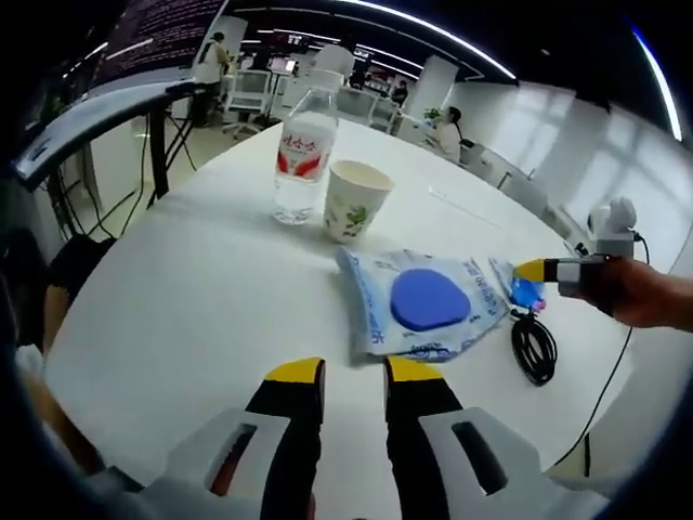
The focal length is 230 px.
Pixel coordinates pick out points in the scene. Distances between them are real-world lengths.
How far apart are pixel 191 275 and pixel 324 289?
130 mm

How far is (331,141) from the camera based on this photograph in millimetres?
212

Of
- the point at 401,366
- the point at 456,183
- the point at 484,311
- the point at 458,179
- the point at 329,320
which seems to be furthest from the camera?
the point at 458,179

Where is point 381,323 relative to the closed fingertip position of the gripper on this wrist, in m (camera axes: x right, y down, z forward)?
(0.027, 0.006, 0.074)

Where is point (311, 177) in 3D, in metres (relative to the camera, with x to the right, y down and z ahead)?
(-0.045, -0.086, 0.225)

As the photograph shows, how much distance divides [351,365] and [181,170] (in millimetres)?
2306

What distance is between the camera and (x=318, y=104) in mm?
183

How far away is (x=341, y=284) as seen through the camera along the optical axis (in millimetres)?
228

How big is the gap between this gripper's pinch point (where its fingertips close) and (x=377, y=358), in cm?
6.9

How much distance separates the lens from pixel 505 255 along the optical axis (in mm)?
434

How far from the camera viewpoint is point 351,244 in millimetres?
276

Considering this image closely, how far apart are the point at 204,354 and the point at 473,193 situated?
849 mm

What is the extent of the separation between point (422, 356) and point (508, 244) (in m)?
0.47

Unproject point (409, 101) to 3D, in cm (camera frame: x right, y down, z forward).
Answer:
(146.6, -418.3, 489.0)

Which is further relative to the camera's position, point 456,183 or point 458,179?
point 458,179

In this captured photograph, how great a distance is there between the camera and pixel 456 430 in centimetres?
5.4

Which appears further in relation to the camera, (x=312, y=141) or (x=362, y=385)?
(x=312, y=141)

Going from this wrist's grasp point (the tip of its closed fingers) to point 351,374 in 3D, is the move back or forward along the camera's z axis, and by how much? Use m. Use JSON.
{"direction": "forward", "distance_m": 0.040}

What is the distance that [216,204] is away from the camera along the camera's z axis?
250 millimetres

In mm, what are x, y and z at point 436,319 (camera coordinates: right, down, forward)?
(85, 61, 221)

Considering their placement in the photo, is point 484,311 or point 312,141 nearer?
point 312,141

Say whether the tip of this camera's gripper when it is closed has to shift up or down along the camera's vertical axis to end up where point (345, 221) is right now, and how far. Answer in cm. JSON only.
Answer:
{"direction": "up", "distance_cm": 9.2}

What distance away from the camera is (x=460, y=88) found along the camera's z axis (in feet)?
14.87

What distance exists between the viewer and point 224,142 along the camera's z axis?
7.159 ft

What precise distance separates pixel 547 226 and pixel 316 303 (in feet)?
5.27

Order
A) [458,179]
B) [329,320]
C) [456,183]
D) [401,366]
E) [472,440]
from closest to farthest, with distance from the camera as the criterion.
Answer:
[472,440]
[401,366]
[329,320]
[456,183]
[458,179]

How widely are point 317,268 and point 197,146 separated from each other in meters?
2.77
